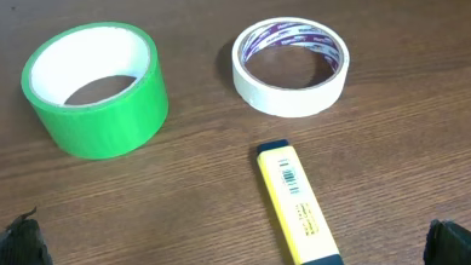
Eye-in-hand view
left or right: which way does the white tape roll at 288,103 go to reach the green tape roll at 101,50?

left

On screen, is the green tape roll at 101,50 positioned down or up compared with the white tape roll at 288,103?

up

